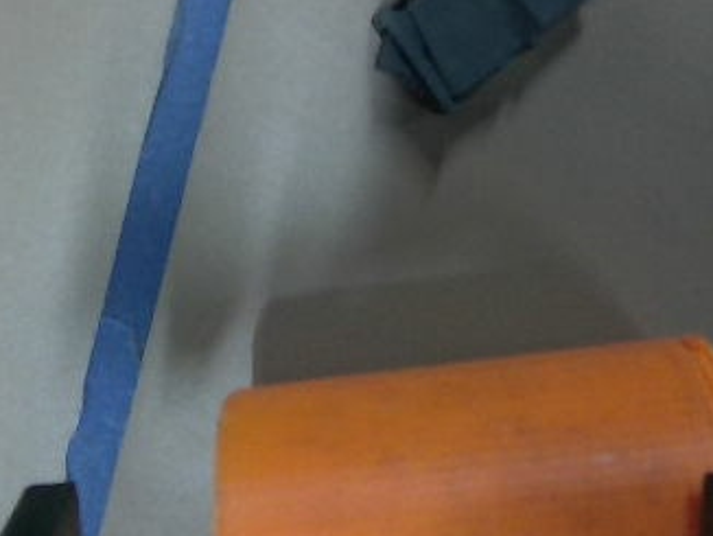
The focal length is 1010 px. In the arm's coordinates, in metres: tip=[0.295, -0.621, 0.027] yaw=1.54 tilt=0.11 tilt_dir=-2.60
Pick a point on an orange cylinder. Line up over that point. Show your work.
Orange cylinder: at (473, 515)
Going straight down, the gripper lands at: (382, 501)
Gap right in the image ≈ 0.013 m
Gap up in the image ≈ 0.002 m
Image right, in the arm's axes = (cos(yaw), sin(yaw)) = (cos(1.54), sin(1.54)) = (0.031, 1.000)
Image up, in the arm's axes = (-sin(yaw), cos(yaw)) = (-1.000, 0.031)
Move = gap right × image right + gap up × image up = 0.013 × (0.031, 1.000) + 0.002 × (-1.000, 0.031) = (-0.002, 0.013) m
Goal = tip + move = (0.295, -0.621) + (-0.002, 0.013) = (0.293, -0.608) m
Distance to move = √((-0.002)² + 0.013²) = 0.013 m
Lined up already (within 0.02 m)? 0.013 < 0.02, so yes
